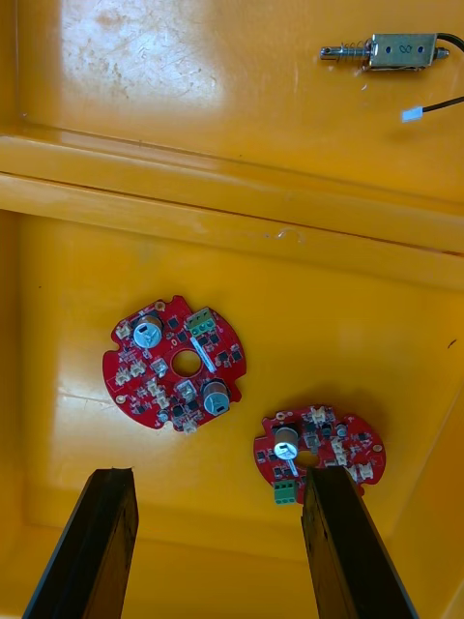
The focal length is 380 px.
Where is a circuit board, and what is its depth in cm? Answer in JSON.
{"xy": [145, 383], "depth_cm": 24.8}
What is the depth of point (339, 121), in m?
0.20
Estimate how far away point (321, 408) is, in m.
0.25
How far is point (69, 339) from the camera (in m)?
0.26
